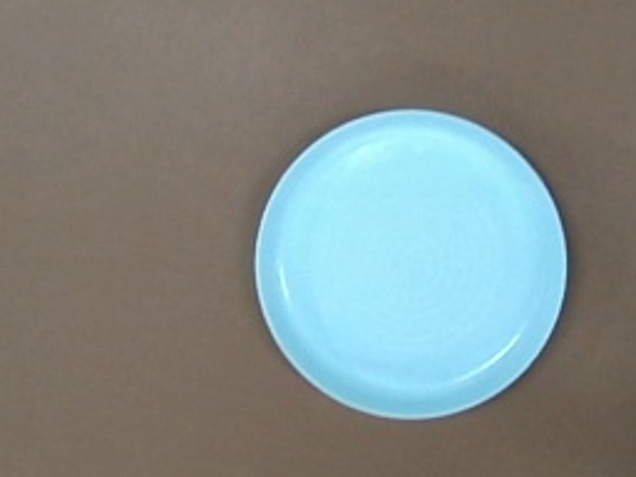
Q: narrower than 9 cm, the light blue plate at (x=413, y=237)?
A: no
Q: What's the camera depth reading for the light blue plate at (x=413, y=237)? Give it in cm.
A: 58.7
